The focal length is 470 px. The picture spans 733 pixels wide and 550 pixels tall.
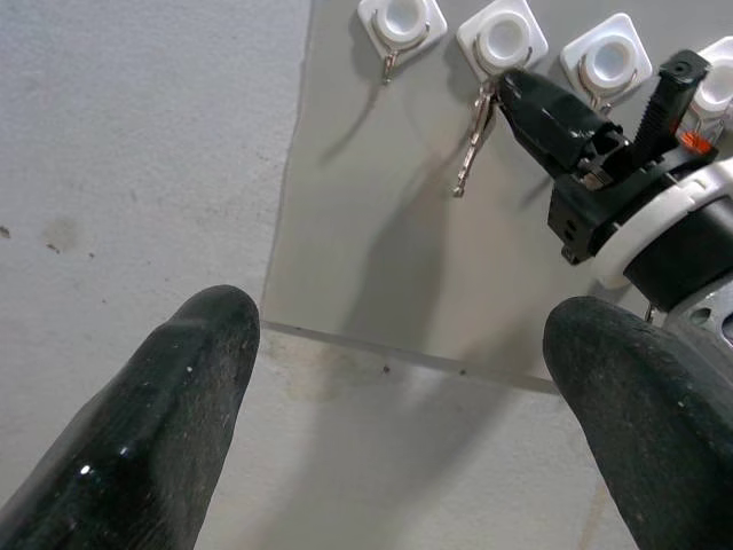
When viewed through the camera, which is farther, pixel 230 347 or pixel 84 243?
pixel 84 243

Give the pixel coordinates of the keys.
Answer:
[472, 142]

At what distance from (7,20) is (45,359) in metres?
0.22

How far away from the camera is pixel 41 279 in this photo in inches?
12.47

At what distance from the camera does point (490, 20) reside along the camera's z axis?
0.26 m

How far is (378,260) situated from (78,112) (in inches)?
8.26

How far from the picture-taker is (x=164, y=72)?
0.917 feet

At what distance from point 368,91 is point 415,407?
0.21 metres

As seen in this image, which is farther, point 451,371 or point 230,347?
point 451,371

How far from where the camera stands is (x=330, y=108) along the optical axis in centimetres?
27.9

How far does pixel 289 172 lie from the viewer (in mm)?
290

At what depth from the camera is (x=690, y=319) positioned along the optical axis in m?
0.16

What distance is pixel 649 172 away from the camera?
0.18m

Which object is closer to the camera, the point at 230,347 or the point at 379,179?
the point at 230,347

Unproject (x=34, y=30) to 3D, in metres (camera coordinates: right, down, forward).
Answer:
(-0.203, -0.146, 0.276)

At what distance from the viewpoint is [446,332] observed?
1.020 feet

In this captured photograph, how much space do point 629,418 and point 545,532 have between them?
33.8 cm

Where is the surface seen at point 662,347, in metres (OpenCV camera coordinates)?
(0.046, 0.012, 0.073)
